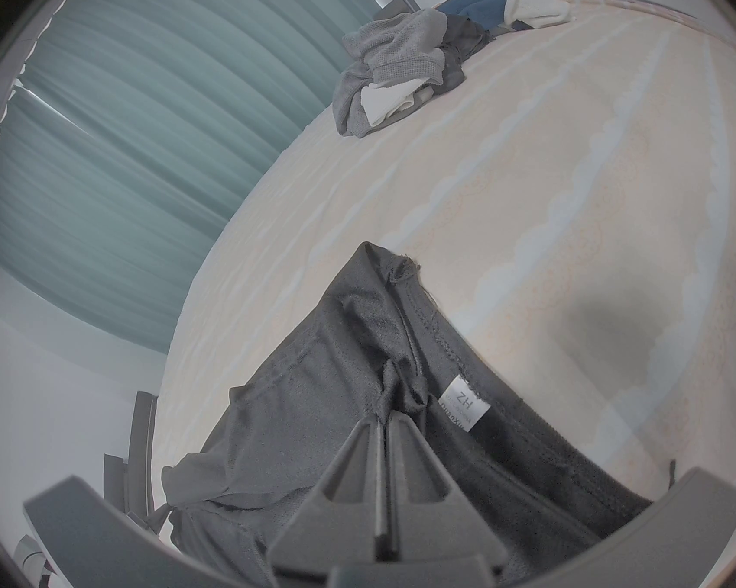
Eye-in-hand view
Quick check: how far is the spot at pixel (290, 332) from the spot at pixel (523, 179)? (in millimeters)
194 mm

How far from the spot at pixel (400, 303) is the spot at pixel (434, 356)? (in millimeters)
35 mm

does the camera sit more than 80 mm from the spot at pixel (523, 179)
yes

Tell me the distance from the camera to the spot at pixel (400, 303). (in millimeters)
121 mm

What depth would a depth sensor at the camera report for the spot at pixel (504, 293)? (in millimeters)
91 mm

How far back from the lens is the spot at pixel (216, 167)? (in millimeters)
1137 mm

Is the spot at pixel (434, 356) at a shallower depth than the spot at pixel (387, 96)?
yes

